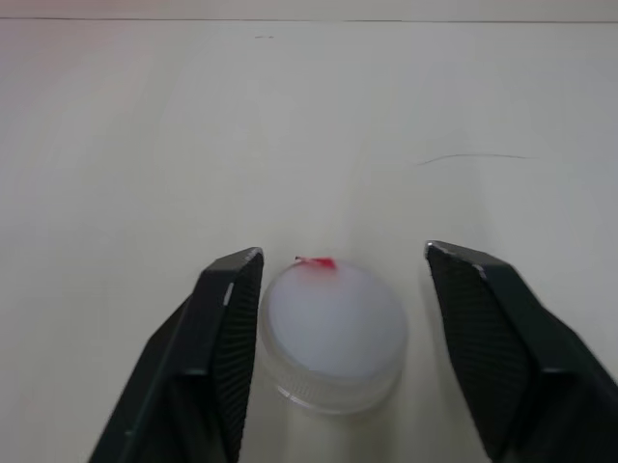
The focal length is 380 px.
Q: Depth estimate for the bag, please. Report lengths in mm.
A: no bag in this image
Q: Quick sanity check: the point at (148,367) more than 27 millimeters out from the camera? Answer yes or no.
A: yes
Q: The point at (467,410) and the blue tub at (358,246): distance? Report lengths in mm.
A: can't see any blue tub
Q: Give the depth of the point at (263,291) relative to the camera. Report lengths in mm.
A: 111 millimeters
